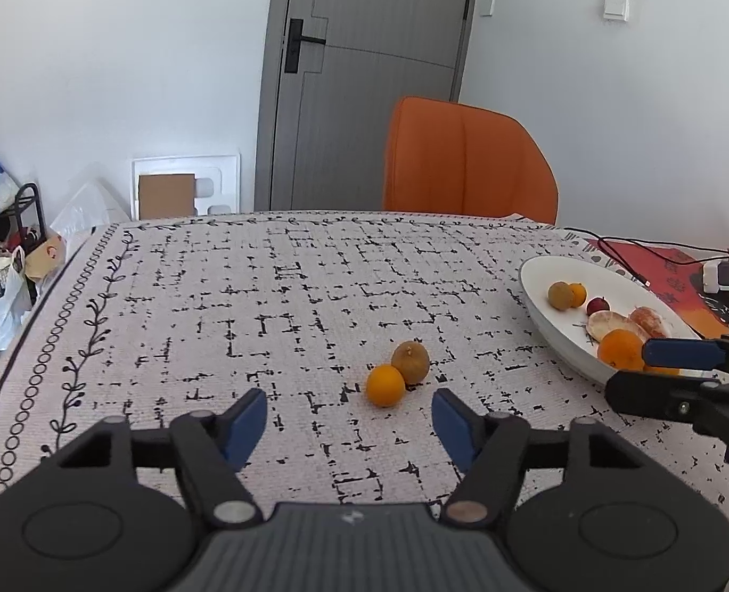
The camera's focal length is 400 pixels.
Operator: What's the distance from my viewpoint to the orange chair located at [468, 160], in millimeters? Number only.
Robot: 837
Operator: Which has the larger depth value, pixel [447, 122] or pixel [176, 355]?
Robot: pixel [447, 122]
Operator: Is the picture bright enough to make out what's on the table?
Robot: Yes, the scene is well lit and the things on the table are easy to see.
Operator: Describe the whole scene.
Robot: A black gripper with blue fingertips faces a table covered with a white and black patterned cloth. Two small round fruits, one orange and one brownish, sit together on the cloth, and a white dish of fruit is on the right. Behind the table are an orange chair, a grey door and pale walls.
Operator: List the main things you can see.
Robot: Table, cloth, small round fruits, plate, chair, door, gripper
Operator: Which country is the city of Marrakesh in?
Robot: Morocco
